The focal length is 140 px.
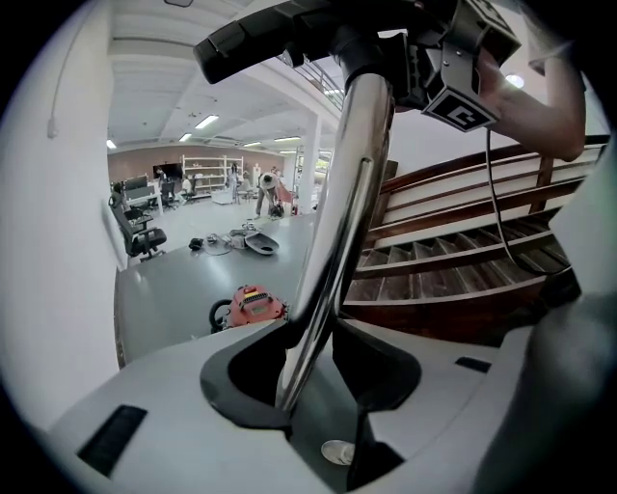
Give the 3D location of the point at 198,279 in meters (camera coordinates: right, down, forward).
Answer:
(-1.039, 0.287, 1.171)

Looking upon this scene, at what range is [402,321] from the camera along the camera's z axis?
768mm

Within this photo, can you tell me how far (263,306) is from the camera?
1.888ft

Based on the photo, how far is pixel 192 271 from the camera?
1.25 m

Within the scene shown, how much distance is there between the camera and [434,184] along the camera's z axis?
1.30 m

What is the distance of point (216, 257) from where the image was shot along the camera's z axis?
1.54 metres

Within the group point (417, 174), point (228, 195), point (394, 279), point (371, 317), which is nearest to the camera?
point (417, 174)

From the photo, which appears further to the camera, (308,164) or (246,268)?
(308,164)

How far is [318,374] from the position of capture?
69.4 cm

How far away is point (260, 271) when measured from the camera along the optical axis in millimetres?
1445

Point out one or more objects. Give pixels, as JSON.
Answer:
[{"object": "black nozzle", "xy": [280, 28]}, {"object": "chrome vacuum wand", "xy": [339, 211]}]

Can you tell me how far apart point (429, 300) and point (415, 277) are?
17.69 inches

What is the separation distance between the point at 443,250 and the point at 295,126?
16.283 ft

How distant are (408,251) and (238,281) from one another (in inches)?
78.44

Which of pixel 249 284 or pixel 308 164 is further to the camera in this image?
pixel 308 164

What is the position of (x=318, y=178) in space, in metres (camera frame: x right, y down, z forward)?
(0.297, -2.073, 4.078)

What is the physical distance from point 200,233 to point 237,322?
2.83m

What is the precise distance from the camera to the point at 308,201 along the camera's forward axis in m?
3.60
